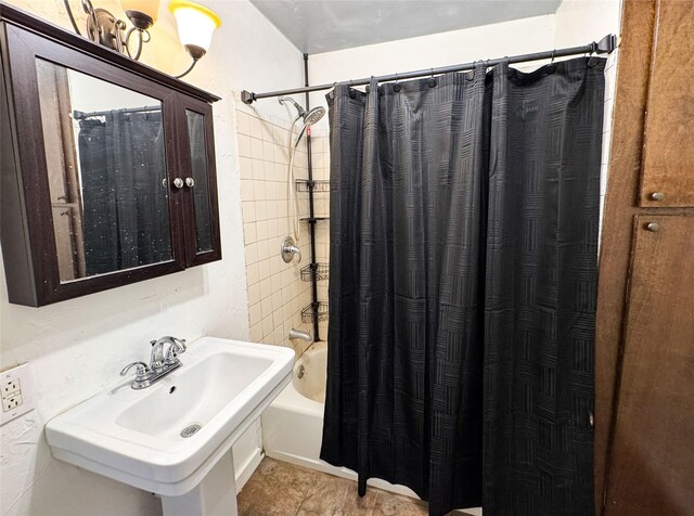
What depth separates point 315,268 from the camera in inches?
93.0

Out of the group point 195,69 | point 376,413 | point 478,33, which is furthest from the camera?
point 478,33

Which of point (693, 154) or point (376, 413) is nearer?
point (693, 154)

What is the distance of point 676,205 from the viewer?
1060mm

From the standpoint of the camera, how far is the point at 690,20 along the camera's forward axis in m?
1.00

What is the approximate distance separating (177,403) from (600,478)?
1.65m

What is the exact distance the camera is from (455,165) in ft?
4.18

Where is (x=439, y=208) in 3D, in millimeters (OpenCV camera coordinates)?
(393, -209, 1345)

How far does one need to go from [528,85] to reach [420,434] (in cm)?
154

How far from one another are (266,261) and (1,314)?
1131 millimetres

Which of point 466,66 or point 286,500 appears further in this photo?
point 286,500

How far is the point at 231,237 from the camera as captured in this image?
1534 mm

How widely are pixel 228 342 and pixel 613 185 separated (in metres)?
1.57

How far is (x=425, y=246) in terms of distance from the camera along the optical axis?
139cm

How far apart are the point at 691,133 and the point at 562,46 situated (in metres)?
0.98

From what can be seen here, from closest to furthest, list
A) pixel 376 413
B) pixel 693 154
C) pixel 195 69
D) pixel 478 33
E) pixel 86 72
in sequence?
1. pixel 86 72
2. pixel 693 154
3. pixel 195 69
4. pixel 376 413
5. pixel 478 33

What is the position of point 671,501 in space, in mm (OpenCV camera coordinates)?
(1176, 882, 1149)

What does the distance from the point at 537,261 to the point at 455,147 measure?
22.1 inches

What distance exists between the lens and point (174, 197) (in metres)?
1.06

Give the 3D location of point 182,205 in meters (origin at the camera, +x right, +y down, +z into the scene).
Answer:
(-0.56, -0.18, 1.09)

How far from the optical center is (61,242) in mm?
769

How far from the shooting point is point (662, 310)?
3.63ft
